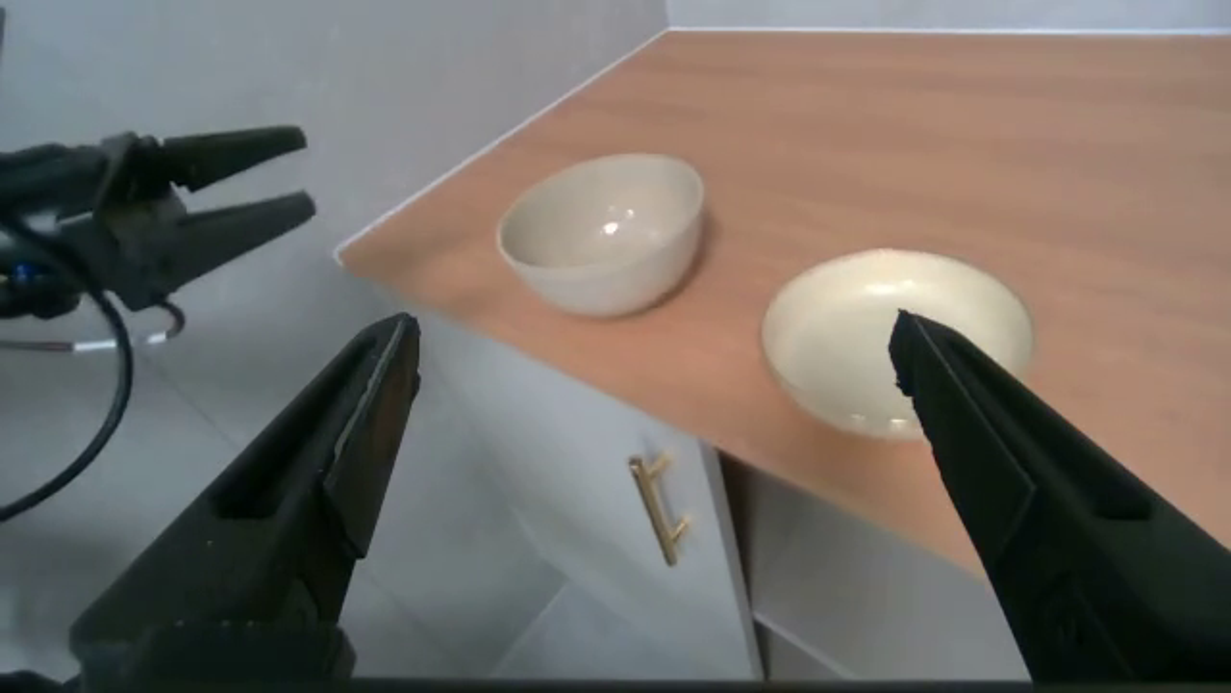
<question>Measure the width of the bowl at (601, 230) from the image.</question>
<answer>That'd be about 14.1 centimeters.</answer>
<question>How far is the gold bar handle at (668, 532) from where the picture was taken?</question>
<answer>The gold bar handle at (668, 532) sits about 51.3 centimeters away.</answer>
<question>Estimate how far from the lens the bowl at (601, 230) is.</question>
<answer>Roughly 50.1 centimeters.</answer>
